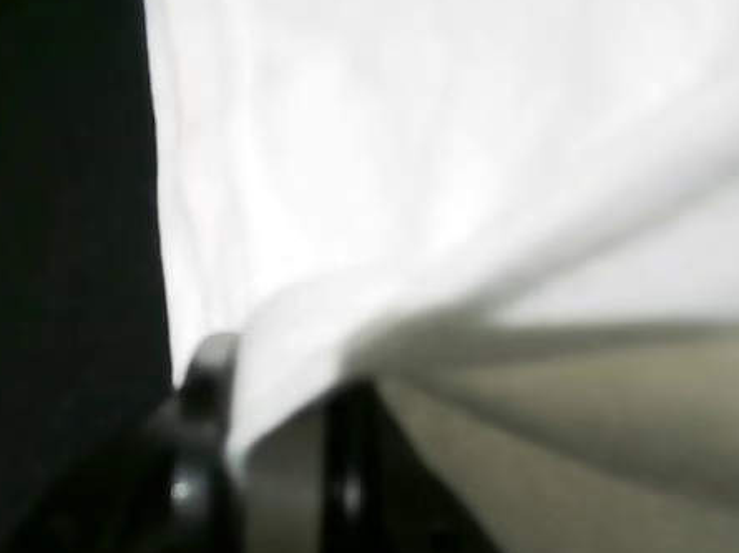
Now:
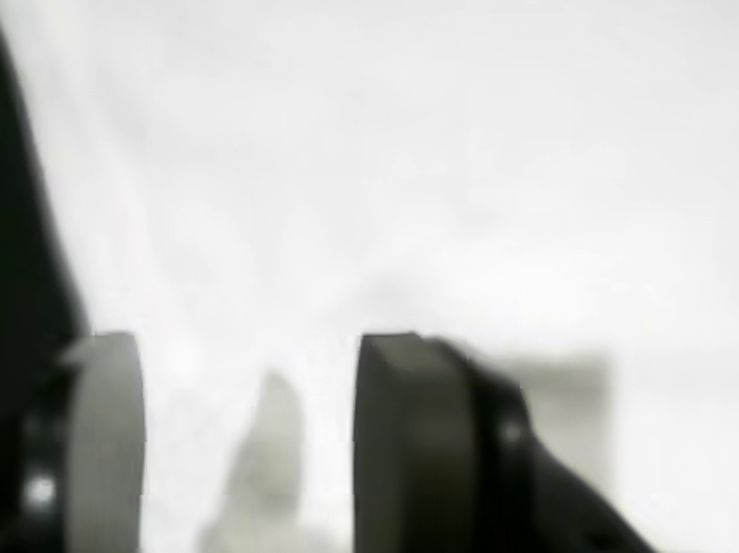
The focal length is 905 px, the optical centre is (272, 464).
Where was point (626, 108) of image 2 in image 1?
out of view
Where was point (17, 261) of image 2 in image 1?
out of view
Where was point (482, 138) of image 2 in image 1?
out of view
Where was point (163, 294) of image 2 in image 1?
out of view
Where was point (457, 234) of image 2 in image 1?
out of view
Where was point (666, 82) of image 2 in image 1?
out of view
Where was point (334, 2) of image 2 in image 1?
out of view
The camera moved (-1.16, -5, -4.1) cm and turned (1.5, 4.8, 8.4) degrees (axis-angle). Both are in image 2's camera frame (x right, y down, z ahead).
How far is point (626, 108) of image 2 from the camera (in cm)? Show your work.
Same point in image 1: out of view, so can't triangulate
Estimated depth ≈ 15.7 cm
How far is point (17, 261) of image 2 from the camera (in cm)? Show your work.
Same point in image 1: out of view, so can't triangulate
Estimated depth ≈ 24.1 cm
